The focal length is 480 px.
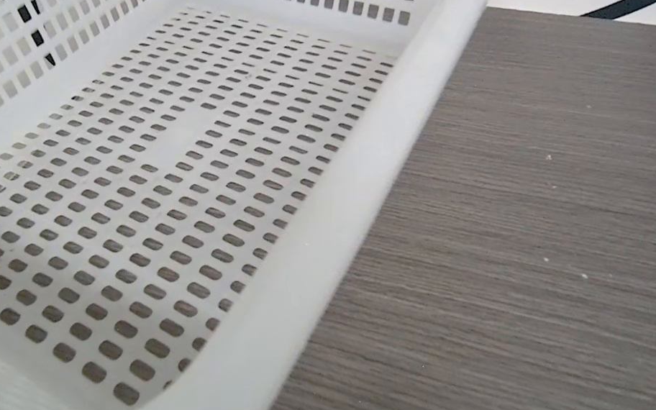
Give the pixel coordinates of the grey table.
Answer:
(651, 256)

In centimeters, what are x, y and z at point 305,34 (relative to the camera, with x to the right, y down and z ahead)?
(-1.8, -10.9, 33.9)

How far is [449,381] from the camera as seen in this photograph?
7.50 inches

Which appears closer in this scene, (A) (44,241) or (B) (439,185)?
(A) (44,241)

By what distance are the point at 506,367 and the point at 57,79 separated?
0.273 metres

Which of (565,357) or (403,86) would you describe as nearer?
(403,86)

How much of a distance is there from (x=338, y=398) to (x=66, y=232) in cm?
14.2

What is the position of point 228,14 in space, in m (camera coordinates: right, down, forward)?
(-0.074, -0.129, 0.347)

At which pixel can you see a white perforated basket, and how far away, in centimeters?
(301, 331), 8.7 centimeters

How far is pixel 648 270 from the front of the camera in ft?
0.781

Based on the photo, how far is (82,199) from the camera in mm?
225

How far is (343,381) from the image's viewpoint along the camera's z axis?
0.185 m

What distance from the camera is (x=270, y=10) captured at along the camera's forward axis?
0.340 m

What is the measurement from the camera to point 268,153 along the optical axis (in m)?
0.262

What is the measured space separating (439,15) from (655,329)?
0.481ft

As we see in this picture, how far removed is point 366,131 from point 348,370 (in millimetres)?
99

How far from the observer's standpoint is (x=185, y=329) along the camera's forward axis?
0.608 ft

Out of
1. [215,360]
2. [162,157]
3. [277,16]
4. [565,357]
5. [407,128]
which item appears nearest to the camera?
[215,360]

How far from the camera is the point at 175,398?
74 millimetres
